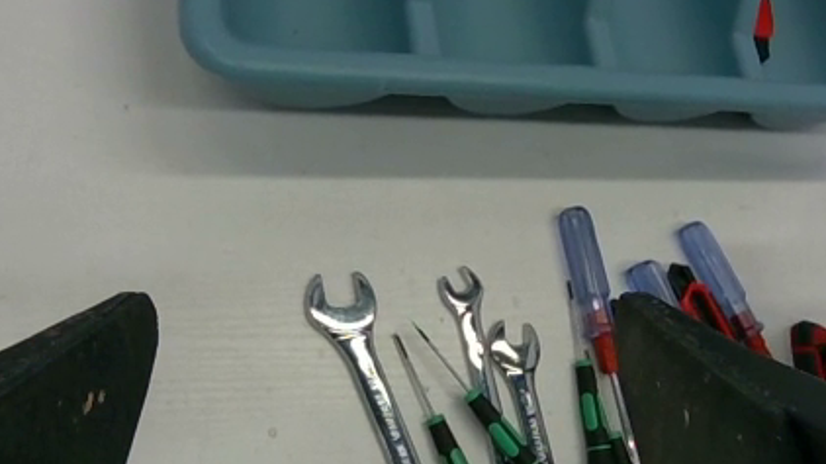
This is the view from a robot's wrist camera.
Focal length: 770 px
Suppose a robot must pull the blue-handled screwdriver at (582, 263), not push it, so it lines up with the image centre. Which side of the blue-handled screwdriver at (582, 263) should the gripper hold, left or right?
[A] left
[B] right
[A] left

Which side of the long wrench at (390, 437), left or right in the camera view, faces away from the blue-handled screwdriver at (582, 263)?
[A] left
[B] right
[A] left

